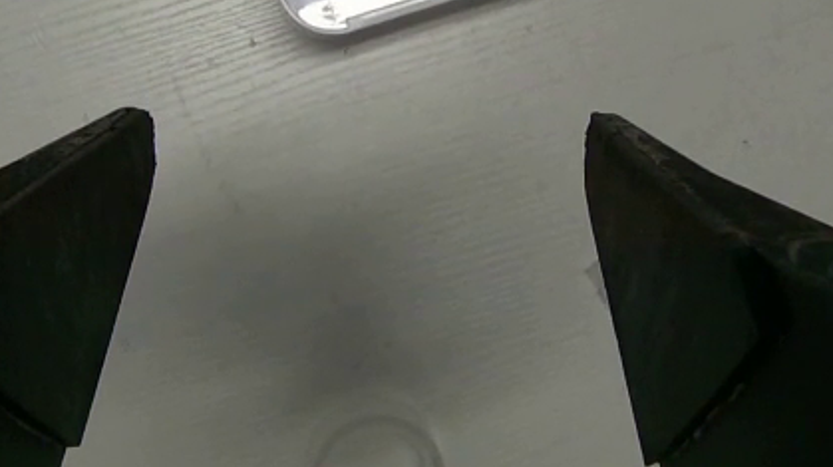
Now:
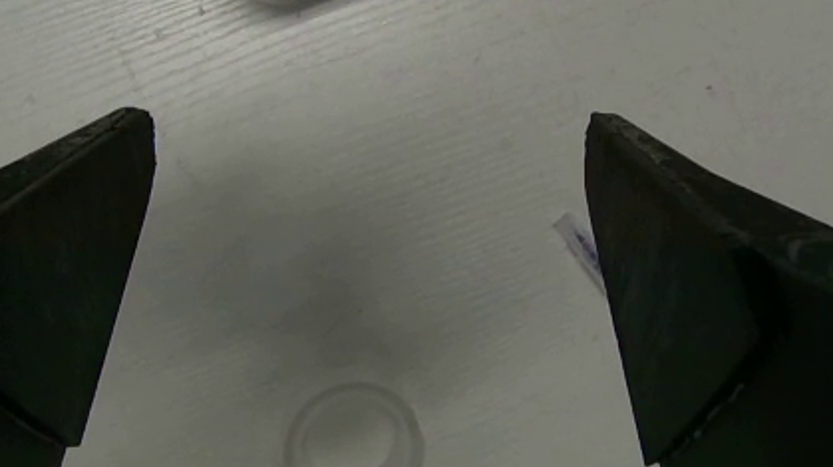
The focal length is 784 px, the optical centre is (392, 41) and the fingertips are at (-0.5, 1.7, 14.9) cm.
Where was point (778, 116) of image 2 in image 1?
[814, 173]
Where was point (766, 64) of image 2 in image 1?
[804, 121]
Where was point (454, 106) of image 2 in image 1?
[491, 147]
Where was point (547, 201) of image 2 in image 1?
[579, 247]
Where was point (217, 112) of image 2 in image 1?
[261, 141]
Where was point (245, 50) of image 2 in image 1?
[292, 83]
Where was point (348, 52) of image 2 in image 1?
[391, 89]
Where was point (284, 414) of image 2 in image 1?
[310, 445]
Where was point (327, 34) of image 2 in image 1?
[371, 71]
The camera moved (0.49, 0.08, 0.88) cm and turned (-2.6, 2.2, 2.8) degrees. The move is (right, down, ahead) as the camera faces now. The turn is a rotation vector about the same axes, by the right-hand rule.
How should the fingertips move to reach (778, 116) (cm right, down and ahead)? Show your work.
Match in image 1: (814, 173)
Lens distortion: small
Corrected for the turn = (814, 173) rotated by (2.6, -2.2, -2.8) degrees = (778, 115)
Parallax in y = 115 − 116 = -1 px, too small to triangulate
Depth ≈ 32.4 cm
Right of the camera = (x − centre x) × depth / focal length = (778 − 392) × 32.4 / 784 = 16.0 cm
Down from the camera = (y − centre y) × depth / focal length = (116 − 41) × 32.4 / 784 = 3.1 cm
From the fingertips = (right, down, depth) − fingertips = (16.0, 3.1, 32.4) − (-0.5, 1.7, 14.9) = (16.5, 1.4, 17.5) cm
Between the fingers? no
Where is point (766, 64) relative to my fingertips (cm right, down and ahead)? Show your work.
Match in image 1: (804, 121)
Lens distortion: small
Corrected for the turn = (804, 121) rotated by (2.6, -2.2, -2.8) degrees = (768, 65)
Parallax in x = 768 − 766 = 2 px, too small to triangulate
Depth ≈ 32.4 cm
Right of the camera ≈ 15.6 cm
Down from the camera ≈ 1.0 cm
From the fingertips = (right, down, depth) − fingertips = (15.6, 1.0, 32.4) − (-0.5, 1.7, 14.9) = (16.1, -0.7, 17.5) cm
Between the fingers? no
